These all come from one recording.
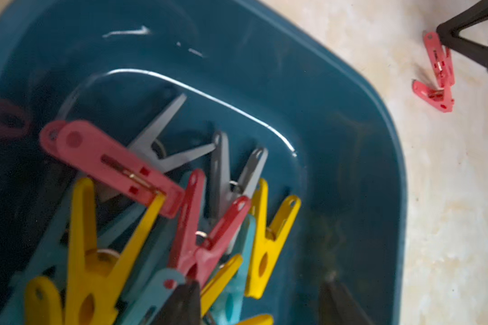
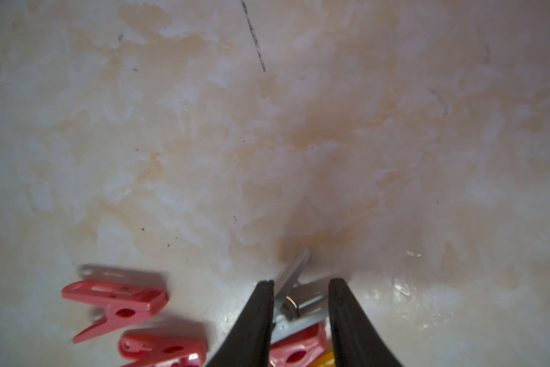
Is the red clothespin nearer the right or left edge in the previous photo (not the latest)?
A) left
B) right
A
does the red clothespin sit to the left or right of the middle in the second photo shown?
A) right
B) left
B
